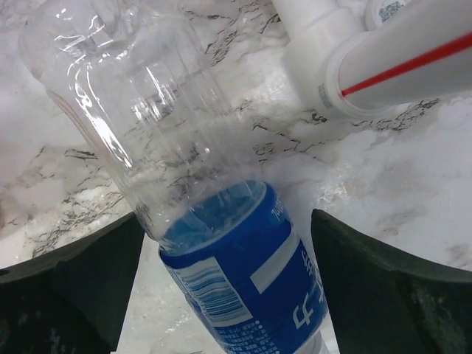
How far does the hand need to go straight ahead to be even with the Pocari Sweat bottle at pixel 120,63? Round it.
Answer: I'd say 2in.
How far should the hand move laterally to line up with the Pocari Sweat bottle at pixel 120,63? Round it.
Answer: I'd say 2in left.
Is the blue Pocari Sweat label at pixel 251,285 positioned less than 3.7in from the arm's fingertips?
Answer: Yes.
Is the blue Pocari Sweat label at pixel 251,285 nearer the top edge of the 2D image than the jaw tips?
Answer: No.
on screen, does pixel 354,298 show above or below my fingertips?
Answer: In the image, pixel 354,298 is below the fingertips.
